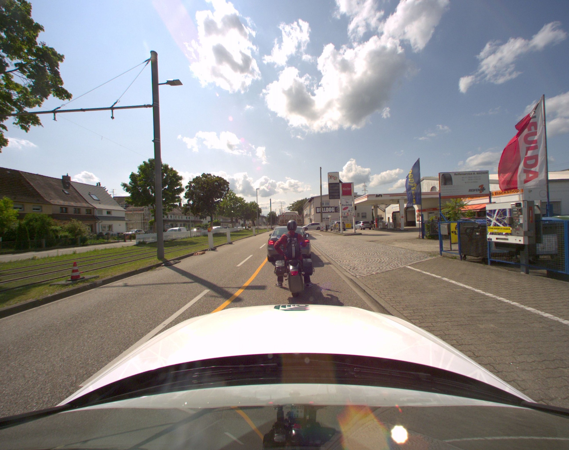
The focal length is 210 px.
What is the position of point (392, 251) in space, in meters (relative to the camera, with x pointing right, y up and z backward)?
(4.78, -1.27, -9.77)

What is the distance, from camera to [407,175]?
16.8 metres

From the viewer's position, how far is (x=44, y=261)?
11.6 m

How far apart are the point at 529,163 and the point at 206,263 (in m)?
13.8

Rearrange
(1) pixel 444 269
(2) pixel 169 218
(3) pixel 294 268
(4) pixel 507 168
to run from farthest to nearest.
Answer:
(2) pixel 169 218, (4) pixel 507 168, (1) pixel 444 269, (3) pixel 294 268

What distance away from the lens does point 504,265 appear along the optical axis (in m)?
6.46

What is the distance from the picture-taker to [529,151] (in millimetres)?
8555

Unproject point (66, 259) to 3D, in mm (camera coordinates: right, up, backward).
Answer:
(-12892, -2039, -12359)

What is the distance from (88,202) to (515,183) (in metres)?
52.1

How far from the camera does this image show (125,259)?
11340 mm

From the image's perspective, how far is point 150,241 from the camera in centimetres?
2283

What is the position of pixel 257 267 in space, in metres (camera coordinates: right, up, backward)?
(-1.12, -1.56, -7.67)

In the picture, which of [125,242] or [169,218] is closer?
[125,242]

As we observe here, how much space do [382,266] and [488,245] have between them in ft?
9.74

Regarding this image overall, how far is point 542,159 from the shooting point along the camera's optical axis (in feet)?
27.4

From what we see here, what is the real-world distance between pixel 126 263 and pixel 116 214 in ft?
133

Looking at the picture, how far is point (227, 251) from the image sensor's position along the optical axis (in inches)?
511

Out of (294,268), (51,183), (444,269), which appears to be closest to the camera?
(294,268)

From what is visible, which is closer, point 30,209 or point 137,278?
point 137,278

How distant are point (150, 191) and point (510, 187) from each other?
28.5 m

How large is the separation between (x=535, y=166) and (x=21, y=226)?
115 feet

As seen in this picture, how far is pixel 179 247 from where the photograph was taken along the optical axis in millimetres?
17458

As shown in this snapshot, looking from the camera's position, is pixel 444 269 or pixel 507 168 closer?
pixel 444 269
